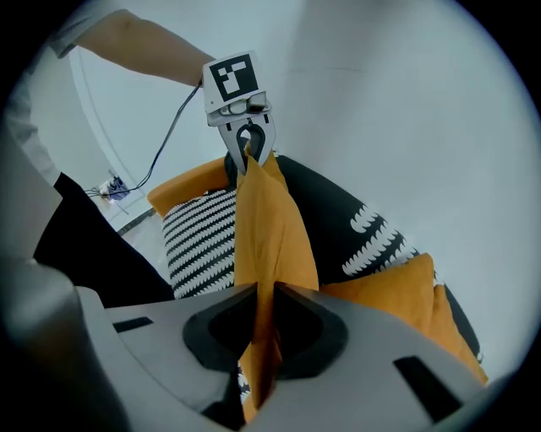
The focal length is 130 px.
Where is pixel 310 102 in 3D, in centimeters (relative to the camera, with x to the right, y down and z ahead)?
(11.2, -33.3, 28.3)

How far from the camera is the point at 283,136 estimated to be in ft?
1.445

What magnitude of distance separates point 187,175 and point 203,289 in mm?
631

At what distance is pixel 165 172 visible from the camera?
3.333 ft

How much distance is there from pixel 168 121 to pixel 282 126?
44.13 inches

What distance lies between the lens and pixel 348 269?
0.337 m

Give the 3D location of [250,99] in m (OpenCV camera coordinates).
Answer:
(-0.029, -0.167, 0.140)

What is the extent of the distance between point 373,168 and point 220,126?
0.341 m

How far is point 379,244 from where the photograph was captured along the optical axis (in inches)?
10.15

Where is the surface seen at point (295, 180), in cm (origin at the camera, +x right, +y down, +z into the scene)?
(8.1, -13.0, 42.0)

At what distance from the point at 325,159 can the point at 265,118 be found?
246 millimetres

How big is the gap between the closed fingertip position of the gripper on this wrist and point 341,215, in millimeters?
309

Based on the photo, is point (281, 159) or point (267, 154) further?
point (281, 159)

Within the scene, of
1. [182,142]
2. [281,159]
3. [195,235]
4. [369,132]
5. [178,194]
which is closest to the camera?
[369,132]

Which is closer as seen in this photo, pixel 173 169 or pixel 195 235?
pixel 195 235

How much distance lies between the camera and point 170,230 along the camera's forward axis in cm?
59.4

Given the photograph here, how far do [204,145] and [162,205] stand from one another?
786mm

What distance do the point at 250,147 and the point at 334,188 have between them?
0.259 metres

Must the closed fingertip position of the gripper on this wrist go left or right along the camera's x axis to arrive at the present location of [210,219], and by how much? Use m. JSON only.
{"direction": "left", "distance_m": 0.314}

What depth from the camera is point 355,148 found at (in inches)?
10.49

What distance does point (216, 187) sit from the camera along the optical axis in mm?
814

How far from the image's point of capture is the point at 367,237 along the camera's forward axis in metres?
0.281

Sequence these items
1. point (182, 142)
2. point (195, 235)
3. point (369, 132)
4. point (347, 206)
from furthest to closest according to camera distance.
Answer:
point (182, 142)
point (195, 235)
point (347, 206)
point (369, 132)

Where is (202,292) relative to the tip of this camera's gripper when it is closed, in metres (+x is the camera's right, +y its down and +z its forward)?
(-0.257, 0.231, 0.307)

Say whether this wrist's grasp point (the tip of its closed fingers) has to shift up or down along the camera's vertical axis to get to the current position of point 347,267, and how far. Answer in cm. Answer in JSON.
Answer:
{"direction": "down", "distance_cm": 9.5}

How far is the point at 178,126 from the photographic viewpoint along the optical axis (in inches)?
33.19

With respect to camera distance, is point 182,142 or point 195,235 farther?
point 182,142
